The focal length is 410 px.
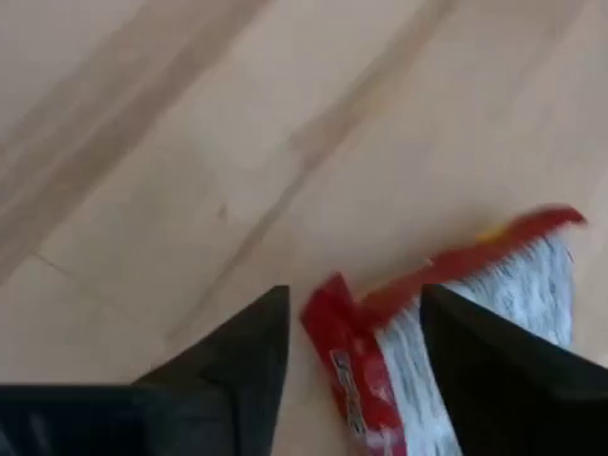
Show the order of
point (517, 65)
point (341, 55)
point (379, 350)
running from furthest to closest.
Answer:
point (517, 65) → point (341, 55) → point (379, 350)

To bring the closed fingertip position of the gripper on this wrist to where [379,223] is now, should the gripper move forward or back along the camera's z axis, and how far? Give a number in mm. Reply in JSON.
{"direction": "forward", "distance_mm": 44}

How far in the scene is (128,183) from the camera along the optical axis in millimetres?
121

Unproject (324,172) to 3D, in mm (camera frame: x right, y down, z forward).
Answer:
(7, -19, 143)

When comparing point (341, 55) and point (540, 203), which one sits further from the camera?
point (540, 203)

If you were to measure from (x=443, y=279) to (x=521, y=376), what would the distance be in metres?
0.068

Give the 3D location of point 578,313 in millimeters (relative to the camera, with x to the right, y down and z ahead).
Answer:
(136, 42, 198)

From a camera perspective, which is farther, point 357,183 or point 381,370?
point 357,183

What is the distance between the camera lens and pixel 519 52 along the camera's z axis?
17.2 centimetres

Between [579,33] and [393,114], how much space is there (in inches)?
4.34

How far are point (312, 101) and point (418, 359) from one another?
0.090 meters

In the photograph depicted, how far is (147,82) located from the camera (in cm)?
12.1

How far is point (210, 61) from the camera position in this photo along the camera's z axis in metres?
0.127

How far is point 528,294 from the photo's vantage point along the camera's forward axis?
0.453ft

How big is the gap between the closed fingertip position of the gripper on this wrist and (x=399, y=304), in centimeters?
1.9

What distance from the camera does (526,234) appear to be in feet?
0.467

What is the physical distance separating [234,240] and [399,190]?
0.065 meters

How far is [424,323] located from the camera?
102mm

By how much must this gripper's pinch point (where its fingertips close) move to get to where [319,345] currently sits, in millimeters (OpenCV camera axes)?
(-8, 19, 24)

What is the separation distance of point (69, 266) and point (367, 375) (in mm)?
90

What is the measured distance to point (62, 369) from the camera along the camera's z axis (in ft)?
0.388

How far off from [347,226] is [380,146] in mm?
32

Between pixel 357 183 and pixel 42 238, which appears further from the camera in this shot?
pixel 357 183

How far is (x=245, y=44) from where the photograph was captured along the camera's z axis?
0.131 metres

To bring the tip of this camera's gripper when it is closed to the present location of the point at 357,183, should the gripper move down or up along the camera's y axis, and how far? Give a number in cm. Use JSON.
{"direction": "up", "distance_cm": 3.5}

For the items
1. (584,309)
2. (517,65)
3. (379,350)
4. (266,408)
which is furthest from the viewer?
(584,309)

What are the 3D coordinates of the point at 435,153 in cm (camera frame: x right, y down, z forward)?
(5.2, -2.9, 16.0)
